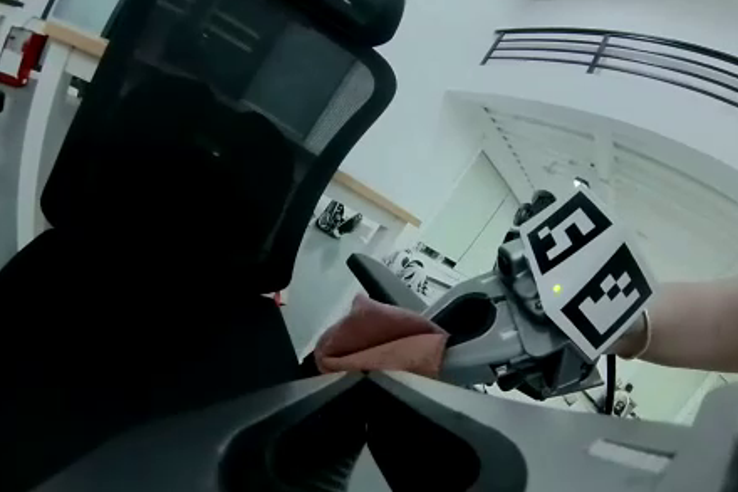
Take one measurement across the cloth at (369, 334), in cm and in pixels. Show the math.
Actual size ≈ 9.5 cm
Edges: (323, 332), (447, 338)
Size in pixels = √((447 − 323)² + (338 − 332)²) = 124 px
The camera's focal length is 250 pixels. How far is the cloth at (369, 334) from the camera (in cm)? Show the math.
Depth = focal length × actual size / size in pixels = 250 × 9.5 / 124 = 19.2 cm
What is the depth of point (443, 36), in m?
2.539
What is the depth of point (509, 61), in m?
2.290
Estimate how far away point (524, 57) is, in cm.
217.5
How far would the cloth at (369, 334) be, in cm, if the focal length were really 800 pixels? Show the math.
Depth = focal length × actual size / size in pixels = 800 × 9.5 / 124 = 61.3 cm
